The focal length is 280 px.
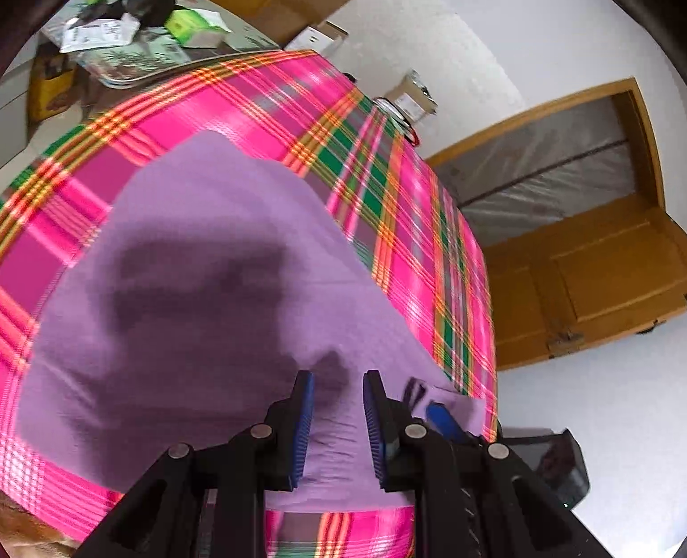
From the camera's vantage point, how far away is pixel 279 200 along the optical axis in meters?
0.17

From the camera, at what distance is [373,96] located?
46.12 inches

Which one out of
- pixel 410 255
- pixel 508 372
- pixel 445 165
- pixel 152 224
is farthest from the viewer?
pixel 445 165

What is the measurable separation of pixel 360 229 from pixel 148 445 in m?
0.27

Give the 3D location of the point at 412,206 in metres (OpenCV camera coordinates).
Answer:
(0.114, -0.121, 0.438)

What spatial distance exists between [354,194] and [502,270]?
1564 millimetres

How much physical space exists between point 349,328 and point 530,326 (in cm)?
128.9

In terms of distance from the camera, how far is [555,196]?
137.7 cm

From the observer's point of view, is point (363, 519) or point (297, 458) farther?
point (363, 519)

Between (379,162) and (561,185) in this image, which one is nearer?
(379,162)

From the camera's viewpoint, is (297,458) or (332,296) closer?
(297,458)

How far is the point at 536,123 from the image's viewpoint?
3.711 ft

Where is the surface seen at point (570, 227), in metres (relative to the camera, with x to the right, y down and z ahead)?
(1.485, -0.382, 1.327)

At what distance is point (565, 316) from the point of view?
959 mm

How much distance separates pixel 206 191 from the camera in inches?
5.25

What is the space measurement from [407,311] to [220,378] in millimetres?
233

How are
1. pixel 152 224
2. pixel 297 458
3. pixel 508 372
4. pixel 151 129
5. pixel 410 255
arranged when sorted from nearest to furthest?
pixel 297 458 < pixel 152 224 < pixel 151 129 < pixel 410 255 < pixel 508 372

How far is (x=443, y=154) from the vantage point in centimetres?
128.5

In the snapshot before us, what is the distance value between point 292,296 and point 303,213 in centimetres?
7.0

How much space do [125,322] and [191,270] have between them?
0.04 metres

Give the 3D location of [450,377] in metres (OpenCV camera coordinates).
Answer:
(0.149, 0.134, 0.342)

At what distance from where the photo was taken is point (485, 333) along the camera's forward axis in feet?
1.77

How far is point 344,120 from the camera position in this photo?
382mm
